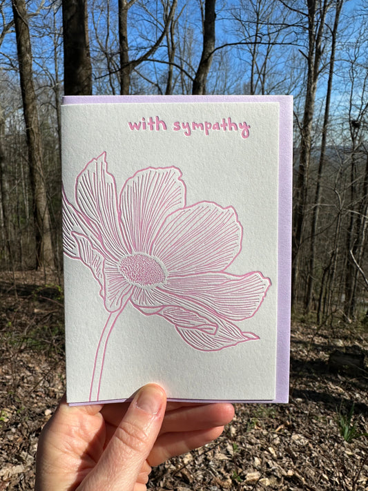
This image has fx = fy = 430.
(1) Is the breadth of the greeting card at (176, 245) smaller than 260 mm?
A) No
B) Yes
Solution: B)
